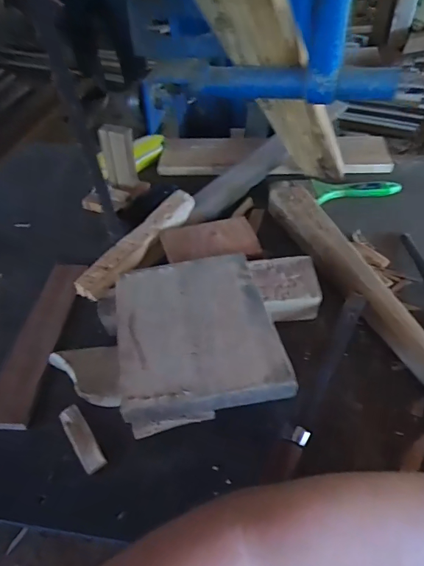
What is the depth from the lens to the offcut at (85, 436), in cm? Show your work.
Edge pixels: (66, 408), (98, 470)
Actual span across the view ~ 6.5 cm
Apparent span = sqrt((98 - 66)**2 + (470 - 408)**2) = 70 px
Focal length ~ 410 px
Depth = focal length * actual span / apparent span = 410 * 6.5 / 70 = 38.1 cm
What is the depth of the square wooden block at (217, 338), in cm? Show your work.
Edge pixels: (120, 408), (295, 376)
Actual span across the view ~ 16.9 cm
Apparent span = sqrt((295 - 120)**2 + (408 - 376)**2) = 178 px
Depth = focal length * actual span / apparent span = 410 * 16.9 / 178 = 38.9 cm
